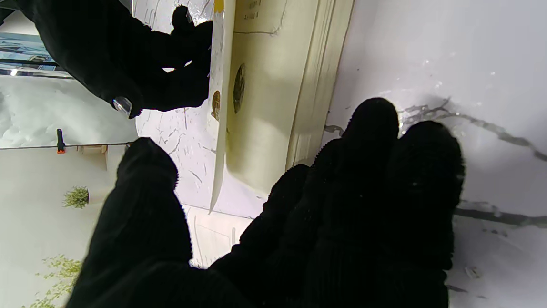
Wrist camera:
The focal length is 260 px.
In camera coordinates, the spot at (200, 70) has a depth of 25 cm.
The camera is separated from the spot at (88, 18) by 19 cm.
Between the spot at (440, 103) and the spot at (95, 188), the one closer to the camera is the spot at (440, 103).
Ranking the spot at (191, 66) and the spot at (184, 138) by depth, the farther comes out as the spot at (184, 138).
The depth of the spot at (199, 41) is 24 cm.
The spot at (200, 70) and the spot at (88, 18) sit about 9 cm from each other.
